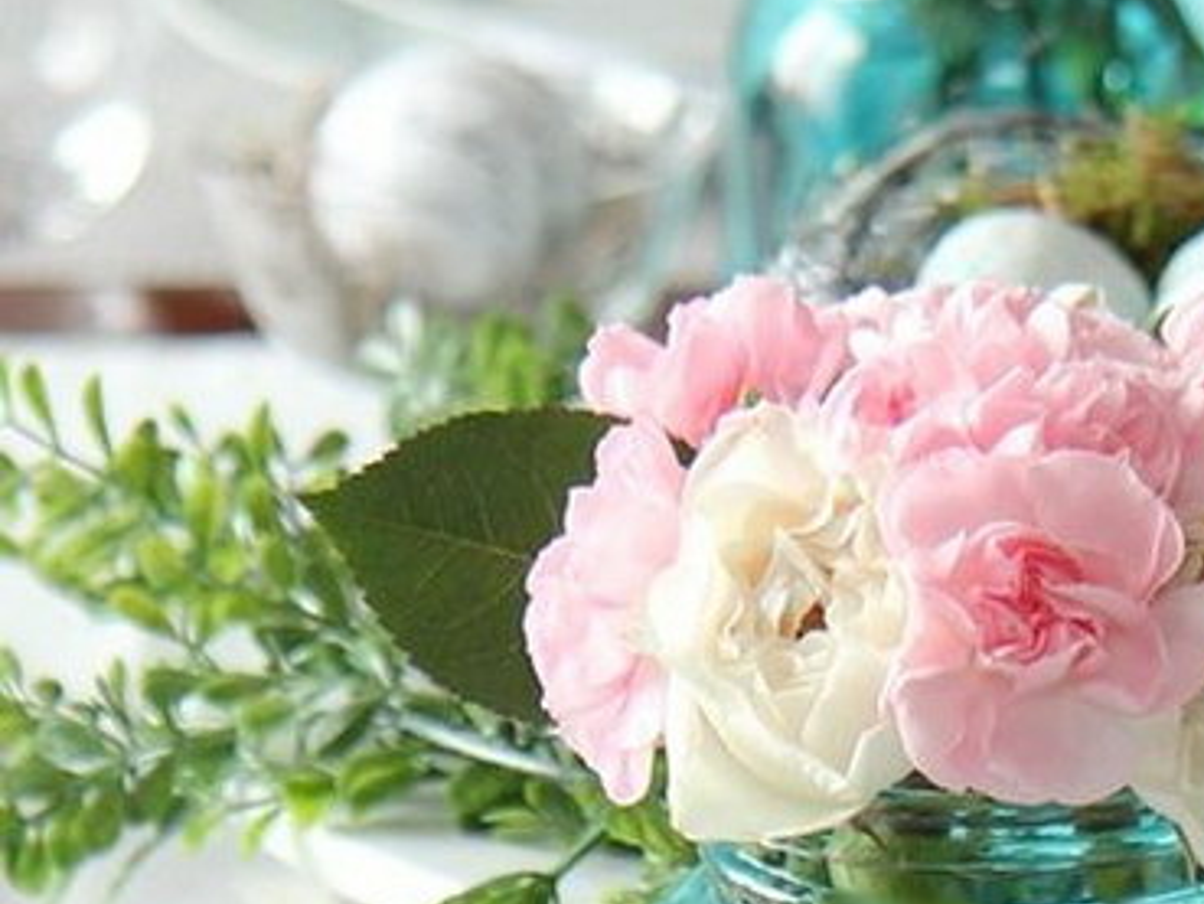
[request] distance from camera to the flower bouquet at x=983, y=833?
A: 101.8 centimetres
B: 51.9 centimetres
[reply] A
[request] When you look at this photo, can you tell me which of the two, the spot at pixel x=921, y=729 or the decorative egg at x=448, y=177, is positioned farther away from the camera that took it?
A: the spot at pixel x=921, y=729
B: the decorative egg at x=448, y=177
[reply] B
[request] From the camera's point of view, is the spot at pixel x=725, y=536 more than 40 centimetres away?
A: No
B: Yes
[reply] B
[request] depth of the spot at pixel x=830, y=647
A: 185.6 centimetres
B: 98.0 centimetres
[reply] B
[request] How far away does the spot at pixel x=1140, y=494 sit from the point where this was shot?
A: 43.6 centimetres
B: 96.6 centimetres
C: 64.9 centimetres
[reply] B
